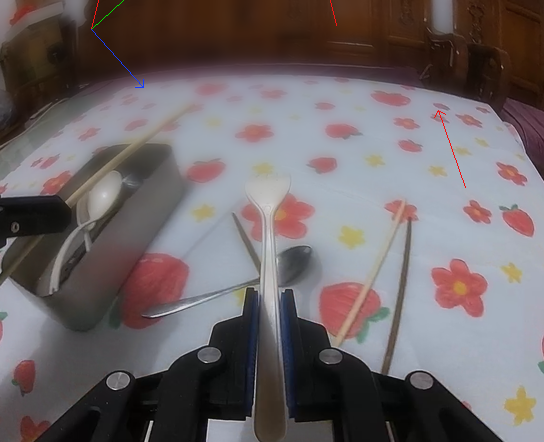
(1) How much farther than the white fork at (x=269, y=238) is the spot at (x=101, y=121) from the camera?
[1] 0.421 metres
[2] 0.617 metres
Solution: 1
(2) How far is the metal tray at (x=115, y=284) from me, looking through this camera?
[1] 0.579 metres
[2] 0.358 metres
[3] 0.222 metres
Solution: 3
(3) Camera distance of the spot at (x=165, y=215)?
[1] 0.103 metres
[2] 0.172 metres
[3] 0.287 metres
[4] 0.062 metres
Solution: 3
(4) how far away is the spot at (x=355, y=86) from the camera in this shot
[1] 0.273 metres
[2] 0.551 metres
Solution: 2
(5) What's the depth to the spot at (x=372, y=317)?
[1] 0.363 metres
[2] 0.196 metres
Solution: 2
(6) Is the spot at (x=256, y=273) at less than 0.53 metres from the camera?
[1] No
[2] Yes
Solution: 2
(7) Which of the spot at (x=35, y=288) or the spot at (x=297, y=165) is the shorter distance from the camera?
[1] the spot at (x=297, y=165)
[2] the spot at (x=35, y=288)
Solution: 2
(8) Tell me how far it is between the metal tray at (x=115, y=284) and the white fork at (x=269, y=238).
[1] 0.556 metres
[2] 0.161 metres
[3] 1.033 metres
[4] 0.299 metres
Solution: 2
